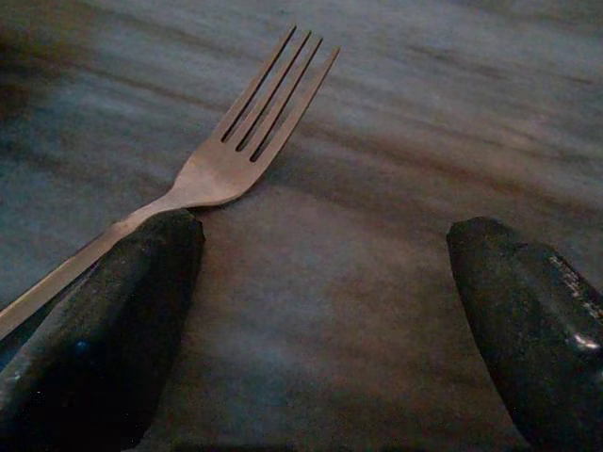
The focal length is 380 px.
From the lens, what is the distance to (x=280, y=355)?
0.09 meters

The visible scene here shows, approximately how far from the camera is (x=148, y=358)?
0.227 feet

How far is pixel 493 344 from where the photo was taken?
0.08 m

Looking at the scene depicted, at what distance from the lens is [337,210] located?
4.69 inches

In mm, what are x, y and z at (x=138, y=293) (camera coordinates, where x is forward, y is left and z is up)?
(66, 29, -12)

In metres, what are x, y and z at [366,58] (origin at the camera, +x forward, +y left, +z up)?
(0.157, -0.027, 0.068)

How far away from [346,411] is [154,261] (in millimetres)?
55

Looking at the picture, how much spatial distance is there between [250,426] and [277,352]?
19 millimetres

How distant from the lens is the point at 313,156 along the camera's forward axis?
0.12m

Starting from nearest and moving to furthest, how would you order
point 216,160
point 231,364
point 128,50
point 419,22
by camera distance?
point 231,364, point 216,160, point 128,50, point 419,22

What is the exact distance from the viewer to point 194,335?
3.40 inches

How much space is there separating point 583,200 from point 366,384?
0.10 meters

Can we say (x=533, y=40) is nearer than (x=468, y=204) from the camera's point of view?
No

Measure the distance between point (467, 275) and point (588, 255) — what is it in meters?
0.06

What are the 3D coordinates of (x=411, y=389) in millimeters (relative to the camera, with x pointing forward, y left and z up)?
(86, -25, -38)

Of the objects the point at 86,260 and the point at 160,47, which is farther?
the point at 160,47

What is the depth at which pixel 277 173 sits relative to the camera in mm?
119

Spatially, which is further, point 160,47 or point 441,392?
point 160,47

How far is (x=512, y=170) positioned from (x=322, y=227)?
0.07m

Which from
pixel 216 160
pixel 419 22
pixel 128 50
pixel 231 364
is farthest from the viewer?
pixel 419 22

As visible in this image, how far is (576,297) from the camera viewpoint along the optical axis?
6.2 centimetres

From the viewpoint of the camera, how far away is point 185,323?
3.41 inches

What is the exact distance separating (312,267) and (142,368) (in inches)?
1.97
